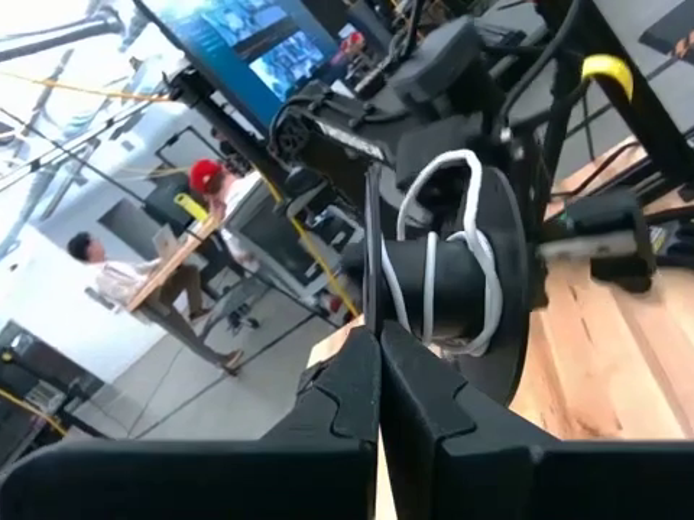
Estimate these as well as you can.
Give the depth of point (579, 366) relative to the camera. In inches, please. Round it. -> about 21 in
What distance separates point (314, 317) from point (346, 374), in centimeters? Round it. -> about 330 cm
